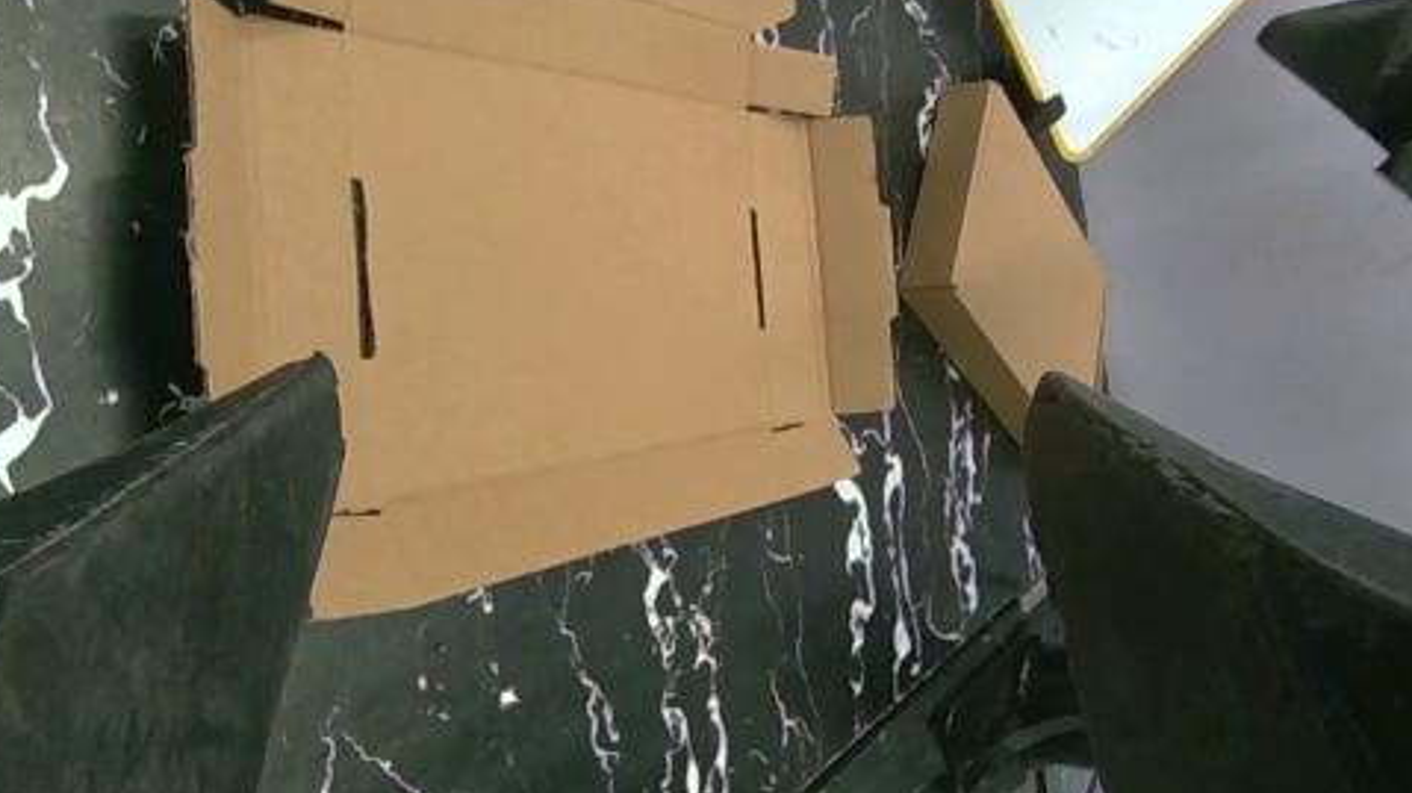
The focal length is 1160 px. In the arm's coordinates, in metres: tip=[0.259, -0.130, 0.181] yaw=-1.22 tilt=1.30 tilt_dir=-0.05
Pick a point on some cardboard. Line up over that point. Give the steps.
Cardboard: at (576, 234)
Where the gripper would land: (44, 433)
Offset right in the picture ≈ 0.163 m
Offset up in the picture ≈ 0.075 m
Picture right, in the arm's axes = (cos(yaw), sin(yaw)) = (cos(-1.22), sin(-1.22)) = (0.344, -0.939)
Picture up, in the arm's axes = (-sin(yaw), cos(yaw)) = (0.939, 0.344)
Move = offset right × picture right + offset up × picture up = 0.163 × (0.344, -0.939) + 0.075 × (0.939, 0.344) = (0.126, -0.127) m
Target = tip + move = (0.259, -0.130) + (0.126, -0.127) = (0.385, -0.257) m
Distance to move = √(0.126² + (-0.127)²) = 0.179 m
Lined up to begin with (within 0.02 m)? 0.179 ≥ 0.02, so no
